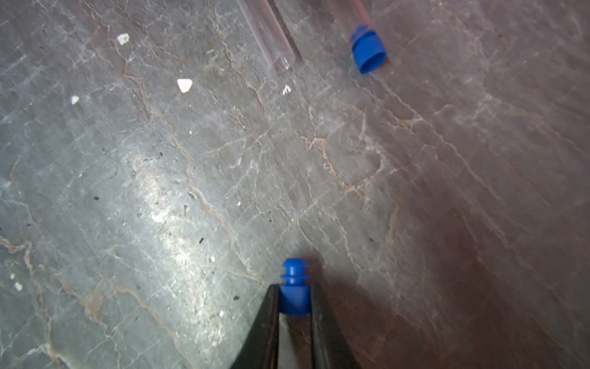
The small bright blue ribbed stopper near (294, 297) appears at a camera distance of 0.087 m.
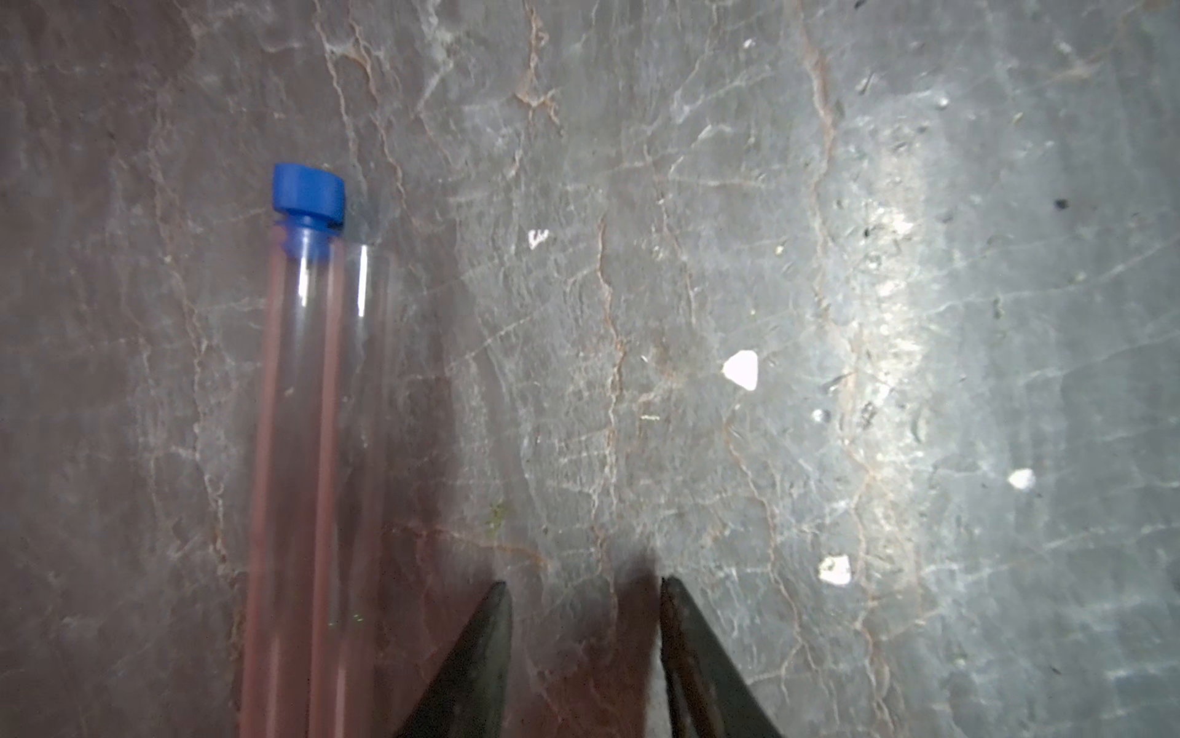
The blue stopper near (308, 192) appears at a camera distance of 0.098 m.
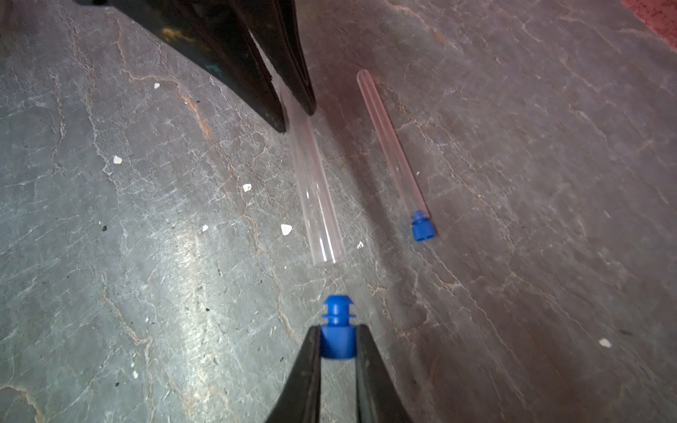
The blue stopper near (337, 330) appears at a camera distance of 0.088 m.
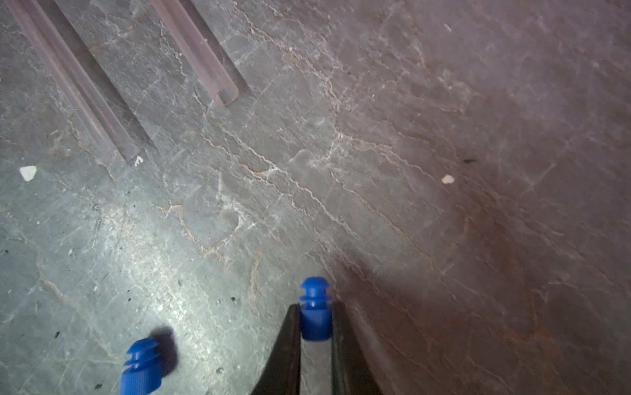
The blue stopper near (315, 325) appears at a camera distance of 0.085 m.
